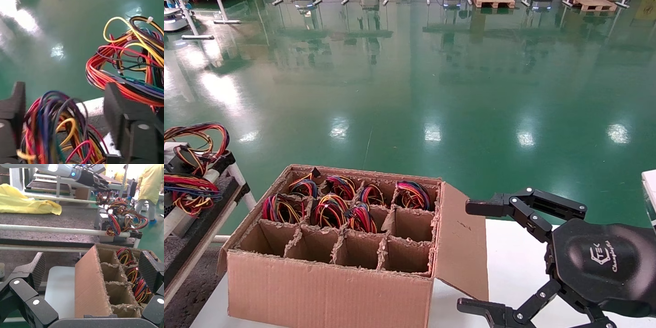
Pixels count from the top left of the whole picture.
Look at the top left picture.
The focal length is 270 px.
(1) Report the depth value at the surface at x=76, y=79.
Solution: The surface at x=76, y=79 sits 7.5 feet from the camera.
(2) What's the depth to the surface at x=82, y=2?
Solution: The depth of the surface at x=82, y=2 is 9.7 feet.
(3) dist the surface at x=96, y=31 to the surface at x=138, y=2?
Solution: The straight-line distance between the surface at x=96, y=31 and the surface at x=138, y=2 is 1.4 feet.
(4) Tell me how far into the scene the surface at x=96, y=31 sits, measured from the camera.
Solution: From where the picture was taken, the surface at x=96, y=31 is about 8.3 feet away.
(5) Range to the surface at x=79, y=51?
Solution: By my estimate, the surface at x=79, y=51 is 8.2 feet from the camera.
(6) which of the surface at x=35, y=57 and the surface at x=138, y=2 does the camera see from farther away
Solution: For the surface at x=35, y=57 versus the surface at x=138, y=2, the deeper object is the surface at x=35, y=57.
(7) Quick one: depth of the surface at x=33, y=88?
Solution: Measured from the camera, the surface at x=33, y=88 is 8.3 feet away.
(8) What is the direct line distance between the surface at x=33, y=88 and the surface at x=82, y=2?
Solution: Measured point to point, the surface at x=33, y=88 and the surface at x=82, y=2 are 3.7 feet apart.
